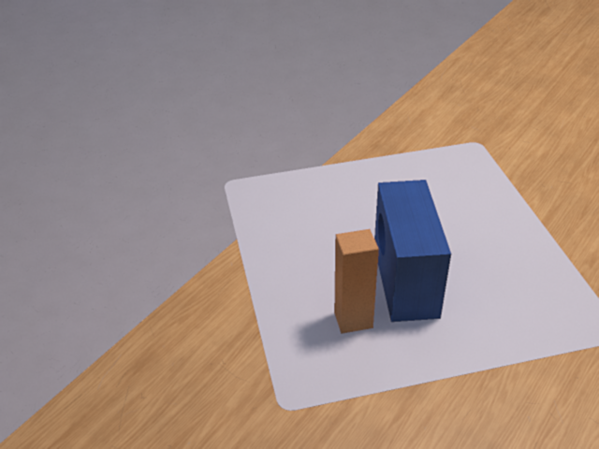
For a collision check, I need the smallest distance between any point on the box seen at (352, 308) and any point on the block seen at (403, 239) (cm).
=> approximately 2 centimetres
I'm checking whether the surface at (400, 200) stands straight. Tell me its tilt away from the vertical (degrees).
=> approximately 90 deg
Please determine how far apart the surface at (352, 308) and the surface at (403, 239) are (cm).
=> approximately 8 centimetres
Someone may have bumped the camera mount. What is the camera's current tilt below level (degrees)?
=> approximately 41 deg
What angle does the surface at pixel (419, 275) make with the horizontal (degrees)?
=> approximately 90 deg
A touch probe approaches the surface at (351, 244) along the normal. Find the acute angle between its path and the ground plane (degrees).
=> approximately 90 deg
